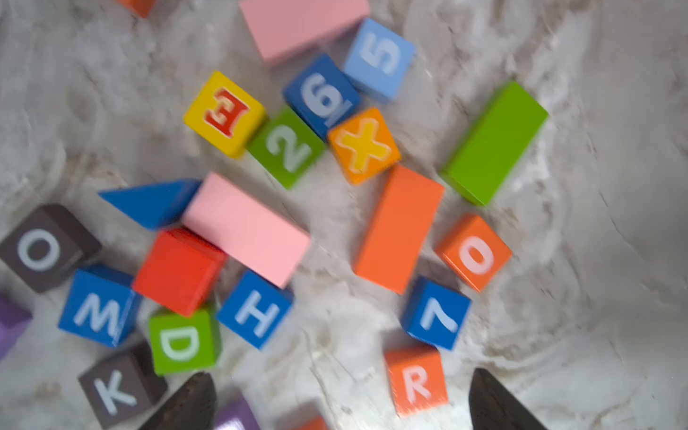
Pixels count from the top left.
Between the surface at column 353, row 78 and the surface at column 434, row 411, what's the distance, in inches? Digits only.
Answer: 7.3
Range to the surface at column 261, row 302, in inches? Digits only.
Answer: 6.4
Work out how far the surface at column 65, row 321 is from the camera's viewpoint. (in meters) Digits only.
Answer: 0.153
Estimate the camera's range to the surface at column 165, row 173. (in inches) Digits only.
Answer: 6.6
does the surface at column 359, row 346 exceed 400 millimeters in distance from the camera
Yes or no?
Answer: No.
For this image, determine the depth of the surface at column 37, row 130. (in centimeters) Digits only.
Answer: 15.9
